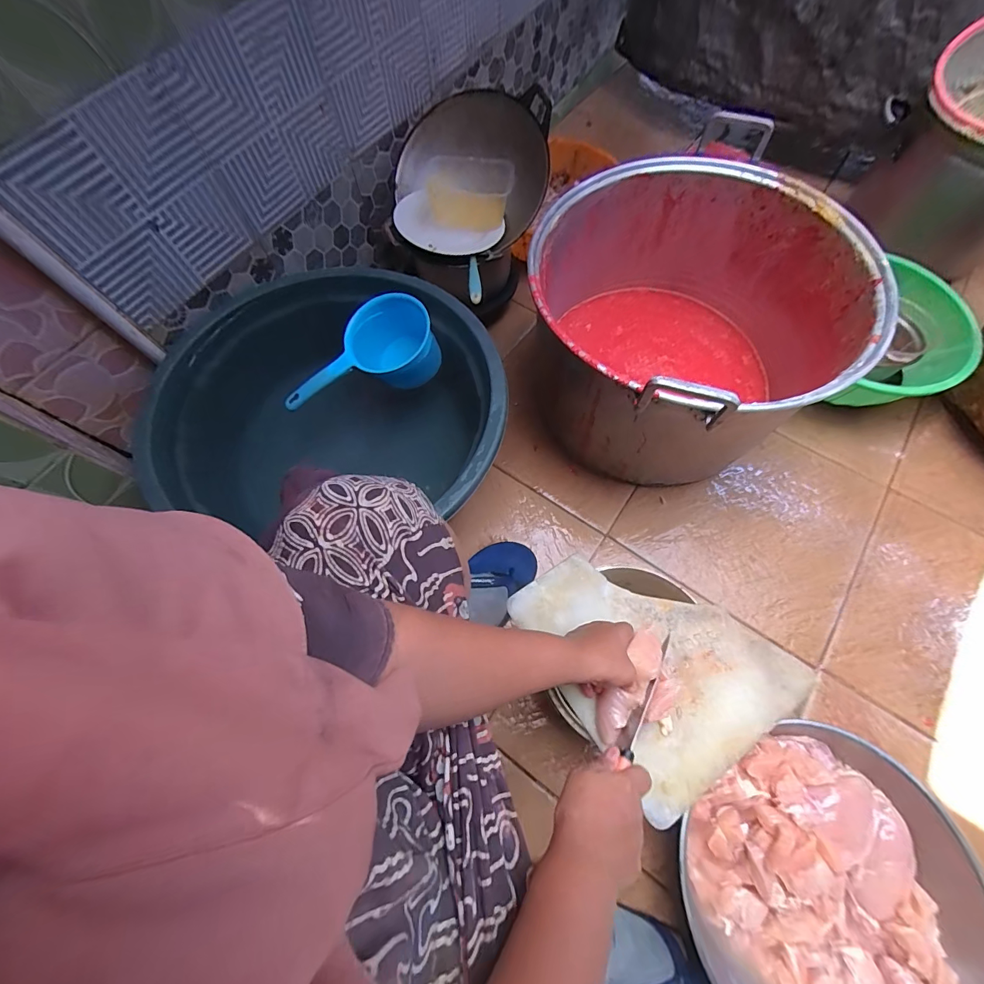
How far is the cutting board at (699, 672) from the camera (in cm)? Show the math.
Edge pixels: (559, 563), (738, 759)
Actual size ≈ 32.6 cm
Size in pixels = √((738 − 559)² + (759 − 563)²) = 265 px
Focal length ≈ 410 px
Distance = focal length × actual size ÷ size in pixels = 410 × 32.6 ÷ 265 = 50.4 cm
